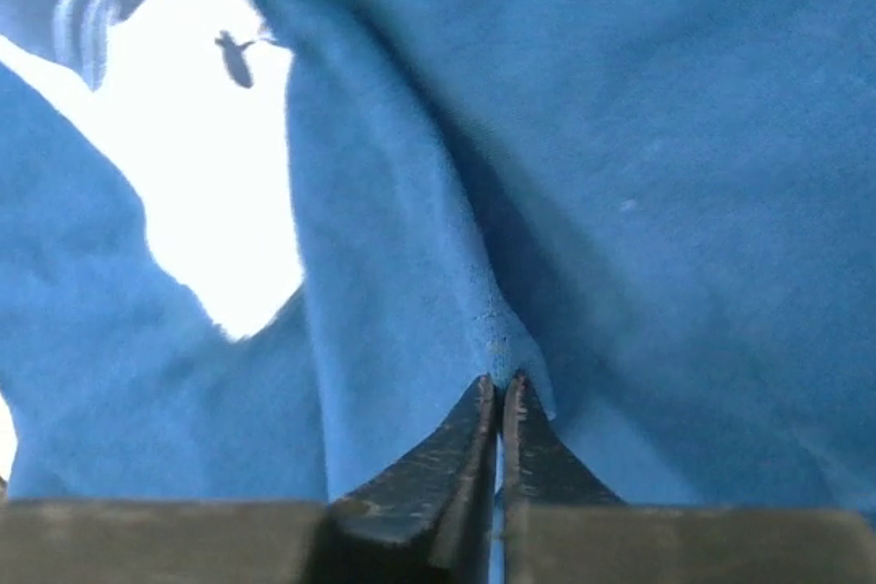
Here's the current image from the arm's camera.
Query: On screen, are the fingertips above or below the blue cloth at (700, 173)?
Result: Below
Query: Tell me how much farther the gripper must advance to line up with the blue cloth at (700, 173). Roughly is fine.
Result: Roughly 3 cm
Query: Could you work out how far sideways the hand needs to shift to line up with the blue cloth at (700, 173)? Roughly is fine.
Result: 4 cm right
